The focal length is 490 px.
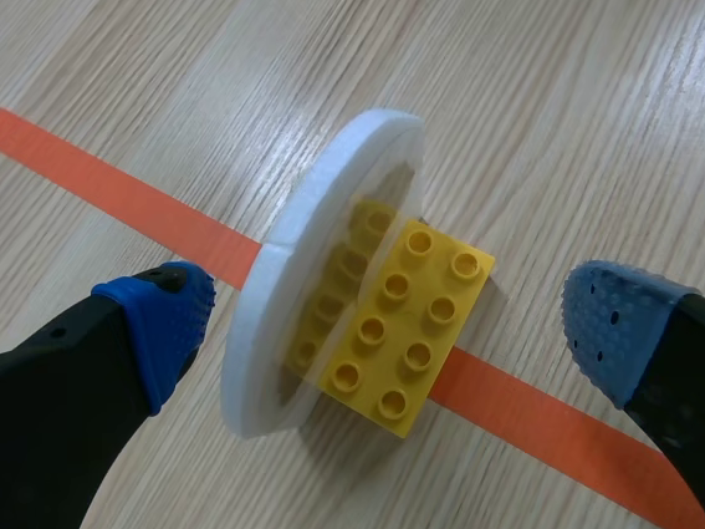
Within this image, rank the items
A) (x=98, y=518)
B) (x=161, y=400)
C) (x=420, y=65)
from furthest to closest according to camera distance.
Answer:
(x=420, y=65), (x=98, y=518), (x=161, y=400)

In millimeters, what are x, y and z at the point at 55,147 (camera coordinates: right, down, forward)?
(-148, -58, 240)

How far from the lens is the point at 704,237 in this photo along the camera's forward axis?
168 millimetres

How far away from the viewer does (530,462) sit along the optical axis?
0.522 ft

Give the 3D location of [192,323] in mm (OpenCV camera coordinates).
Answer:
(-35, 13, 107)

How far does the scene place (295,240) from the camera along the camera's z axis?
0.10 m

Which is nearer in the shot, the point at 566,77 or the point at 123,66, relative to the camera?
the point at 566,77

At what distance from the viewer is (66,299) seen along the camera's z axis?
0.21 meters

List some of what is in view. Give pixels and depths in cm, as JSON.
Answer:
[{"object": "yellow brick", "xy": [409, 324], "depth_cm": 15.8}]

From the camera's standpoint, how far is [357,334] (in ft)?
0.51

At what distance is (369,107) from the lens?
21.0cm

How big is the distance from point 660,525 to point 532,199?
0.11m

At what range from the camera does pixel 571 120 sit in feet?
0.62

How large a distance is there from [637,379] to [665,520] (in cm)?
8.9

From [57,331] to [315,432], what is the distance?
11.4 centimetres

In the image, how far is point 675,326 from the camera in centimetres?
8.2

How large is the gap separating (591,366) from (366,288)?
0.07 metres

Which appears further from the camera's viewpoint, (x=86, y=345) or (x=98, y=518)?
(x=98, y=518)
